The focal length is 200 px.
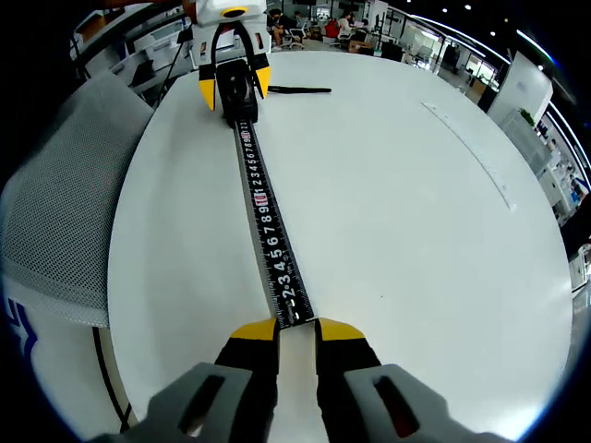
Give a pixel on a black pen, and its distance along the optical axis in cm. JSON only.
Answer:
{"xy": [297, 89], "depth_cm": 27.4}

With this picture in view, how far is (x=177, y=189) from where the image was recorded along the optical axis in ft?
0.58

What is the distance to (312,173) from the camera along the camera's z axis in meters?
0.19

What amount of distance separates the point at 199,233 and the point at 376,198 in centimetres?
16.6

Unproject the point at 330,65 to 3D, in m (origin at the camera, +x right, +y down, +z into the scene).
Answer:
(0.083, -0.434, 0.384)

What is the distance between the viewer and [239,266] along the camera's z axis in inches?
5.65

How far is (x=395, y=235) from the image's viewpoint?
15.9 cm

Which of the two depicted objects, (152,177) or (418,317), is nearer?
(418,317)

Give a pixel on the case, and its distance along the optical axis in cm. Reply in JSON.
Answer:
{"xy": [237, 90], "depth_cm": 18.2}

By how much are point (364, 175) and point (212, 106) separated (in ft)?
0.70

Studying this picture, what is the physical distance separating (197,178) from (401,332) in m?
0.24

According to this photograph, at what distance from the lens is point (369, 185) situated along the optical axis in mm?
183

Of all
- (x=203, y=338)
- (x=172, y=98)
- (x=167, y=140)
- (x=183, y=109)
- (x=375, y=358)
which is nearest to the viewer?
(x=375, y=358)

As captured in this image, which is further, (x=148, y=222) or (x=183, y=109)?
(x=183, y=109)

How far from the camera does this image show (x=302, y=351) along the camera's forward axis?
116 mm

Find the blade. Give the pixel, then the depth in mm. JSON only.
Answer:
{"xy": [263, 204], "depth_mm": 159}

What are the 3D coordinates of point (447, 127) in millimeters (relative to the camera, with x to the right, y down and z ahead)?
(301, -202, 272)

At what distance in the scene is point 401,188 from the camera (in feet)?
0.60

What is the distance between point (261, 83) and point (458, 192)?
0.981 ft

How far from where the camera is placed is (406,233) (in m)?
0.16
